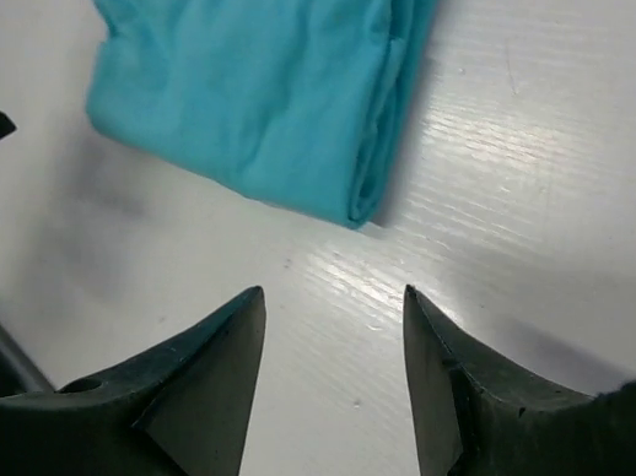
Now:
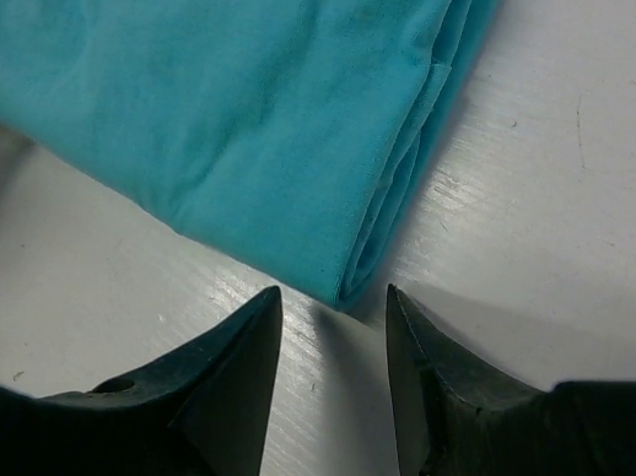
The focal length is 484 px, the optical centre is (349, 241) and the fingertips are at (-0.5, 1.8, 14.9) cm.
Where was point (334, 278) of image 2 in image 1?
[342, 206]
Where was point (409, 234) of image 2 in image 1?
[400, 168]
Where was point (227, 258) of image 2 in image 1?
[282, 211]
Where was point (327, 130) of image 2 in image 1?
[325, 104]
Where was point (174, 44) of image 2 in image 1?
[223, 65]
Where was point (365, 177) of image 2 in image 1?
[351, 132]
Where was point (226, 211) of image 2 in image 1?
[271, 174]
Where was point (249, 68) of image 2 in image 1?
[271, 71]
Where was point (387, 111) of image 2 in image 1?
[361, 82]
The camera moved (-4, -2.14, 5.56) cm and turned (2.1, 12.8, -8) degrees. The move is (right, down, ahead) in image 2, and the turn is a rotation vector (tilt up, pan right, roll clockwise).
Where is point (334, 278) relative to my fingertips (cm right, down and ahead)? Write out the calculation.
In image 1: (342, 206)
Lens distortion: small
Corrected for the turn = (342, 206) rotated by (-2.1, -12.8, 8) degrees = (236, 215)
Disparity in x = 236 − 334 = -98 px
Pixels from centre = 236 − 349 = -113 px
Depth = (focal length × move right − pixels from centre × move ahead) / disparity = (484 × (-4) − (-113) × 5.56) / (-98) = (-1936 − (-628.28)) / (-98) = -1307.72 / (-98) = 13.3 cm
Right of the camera = (x − centre x) × depth / focal length = (334 − 349) × 13.3 / 484 = -0.4 cm
Down from the camera = (y − centre y) × depth / focal length = (278 − 241) × 13.3 / 484 = 1.0 cm
From the fingertips = (right, down, depth) − fingertips = (-0.4, 1.0, 13.3) − (-0.5, 1.8, 14.9) = (0.1, -0.8, -1.6) cm
Would the fingertips close on that exact spot? maybe
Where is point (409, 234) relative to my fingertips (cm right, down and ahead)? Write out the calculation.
In image 1: (400, 168)
Lens distortion: small
Corrected for the turn = (400, 168) rotated by (-2.1, -12.8, 8) degrees = (300, 186)
Disparity in x = 300 − 409 = -109 px
Pixels from centre = 300 − 349 = -49 px
Depth = (focal length × move right − pixels from centre × move ahead) / disparity = (484 × (-4) − (-49) × 5.56) / (-109) = (-1936 − (-272.44)) / (-109) = -1663.56 / (-109) = 15.3 cm
Right of the camera = (x − centre x) × depth / focal length = (409 − 349) × 15.3 / 484 = 1.9 cm
Down from the camera = (y − centre y) × depth / focal length = (234 − 241) × 15.3 / 484 = -0.2 cm
From the fingertips = (right, down, depth) − fingertips = (1.9, -0.2, 15.3) − (-0.5, 1.8, 14.9) = (2.4, -2.0, 0.4) cm
Would the fingertips close on that exact spot? no
